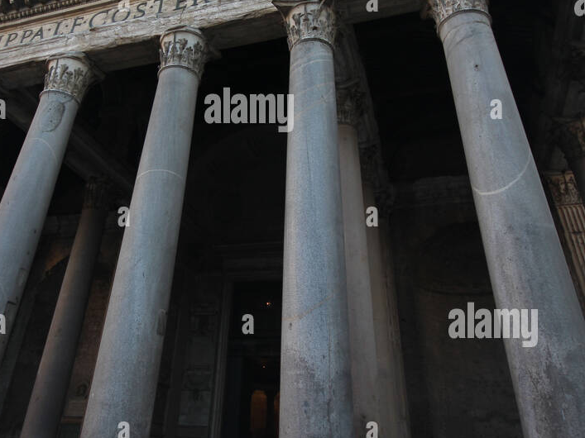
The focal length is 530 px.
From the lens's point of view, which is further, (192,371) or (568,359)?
(192,371)

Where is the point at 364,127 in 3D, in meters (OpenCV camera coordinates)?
(1.45, -1.89, 10.78)

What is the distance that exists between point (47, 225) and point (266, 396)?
28.5 feet

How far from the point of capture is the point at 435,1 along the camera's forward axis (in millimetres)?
7579

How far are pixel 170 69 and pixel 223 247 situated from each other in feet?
24.0

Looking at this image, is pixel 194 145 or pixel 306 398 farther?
pixel 194 145

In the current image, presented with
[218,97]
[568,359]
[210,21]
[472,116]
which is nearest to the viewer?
[568,359]

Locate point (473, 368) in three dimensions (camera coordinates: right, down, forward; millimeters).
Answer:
(3973, 3241, 12702)

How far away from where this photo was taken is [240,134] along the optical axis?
566 inches

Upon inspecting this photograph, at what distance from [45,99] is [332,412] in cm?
706

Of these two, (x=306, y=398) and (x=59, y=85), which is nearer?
(x=306, y=398)

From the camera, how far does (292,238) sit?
650 cm

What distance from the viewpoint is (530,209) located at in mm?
5892

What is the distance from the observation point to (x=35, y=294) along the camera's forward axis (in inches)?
634

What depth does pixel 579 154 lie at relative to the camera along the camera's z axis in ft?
34.0

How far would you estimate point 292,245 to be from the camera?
646 centimetres

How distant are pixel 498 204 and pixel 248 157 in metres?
9.86

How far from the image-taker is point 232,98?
13.7 meters

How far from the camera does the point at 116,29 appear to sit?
9.35m

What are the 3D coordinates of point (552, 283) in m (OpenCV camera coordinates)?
(2.53, 0.60, 5.57)

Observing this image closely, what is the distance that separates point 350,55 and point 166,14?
343cm

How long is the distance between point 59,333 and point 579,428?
1008 cm

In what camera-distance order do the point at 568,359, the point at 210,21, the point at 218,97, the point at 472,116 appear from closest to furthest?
the point at 568,359 < the point at 472,116 < the point at 210,21 < the point at 218,97
